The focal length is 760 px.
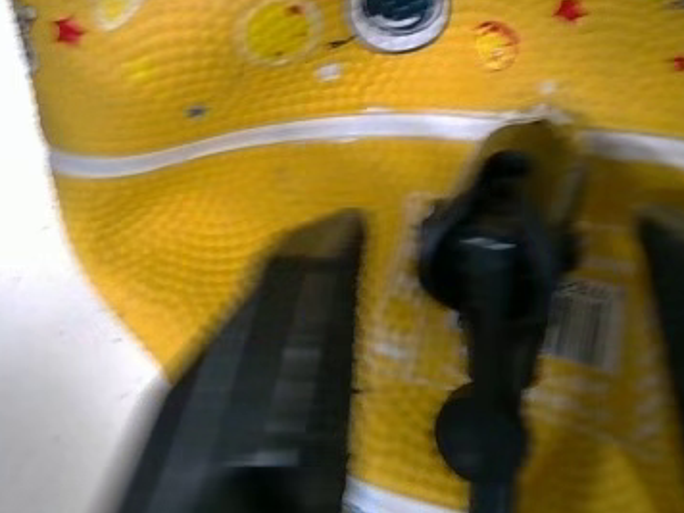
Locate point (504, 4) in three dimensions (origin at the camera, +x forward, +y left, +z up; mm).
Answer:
(111, -25, 39)

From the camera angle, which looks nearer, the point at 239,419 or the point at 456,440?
the point at 239,419

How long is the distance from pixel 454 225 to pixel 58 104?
7.9 cm

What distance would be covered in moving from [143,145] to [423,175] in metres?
0.049

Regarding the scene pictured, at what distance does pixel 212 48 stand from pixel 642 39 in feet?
0.220

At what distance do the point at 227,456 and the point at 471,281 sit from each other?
0.112ft

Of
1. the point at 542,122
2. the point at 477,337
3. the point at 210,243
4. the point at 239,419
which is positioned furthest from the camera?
the point at 210,243

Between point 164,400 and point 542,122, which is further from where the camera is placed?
point 542,122

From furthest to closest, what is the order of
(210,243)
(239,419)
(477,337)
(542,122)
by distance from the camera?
1. (210,243)
2. (542,122)
3. (477,337)
4. (239,419)

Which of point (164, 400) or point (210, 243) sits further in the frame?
point (210, 243)

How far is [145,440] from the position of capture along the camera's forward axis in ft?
0.217

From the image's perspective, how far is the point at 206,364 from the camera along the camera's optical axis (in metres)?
0.072

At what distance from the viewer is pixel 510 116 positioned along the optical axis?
0.118 m

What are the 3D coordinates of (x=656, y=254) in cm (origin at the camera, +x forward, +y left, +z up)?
(9.1, -3.9, 0.0)

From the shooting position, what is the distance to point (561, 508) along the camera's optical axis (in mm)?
107

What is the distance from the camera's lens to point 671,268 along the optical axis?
0.281 ft

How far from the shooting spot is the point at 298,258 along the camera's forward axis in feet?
0.282

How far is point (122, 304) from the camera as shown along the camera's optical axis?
0.142 metres

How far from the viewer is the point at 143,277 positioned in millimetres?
141

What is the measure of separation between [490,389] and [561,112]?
0.048m

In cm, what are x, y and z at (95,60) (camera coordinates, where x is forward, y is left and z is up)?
(12.5, 4.0, 3.2)

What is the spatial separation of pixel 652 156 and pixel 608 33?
0.019 meters

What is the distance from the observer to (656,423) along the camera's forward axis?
3.98 inches
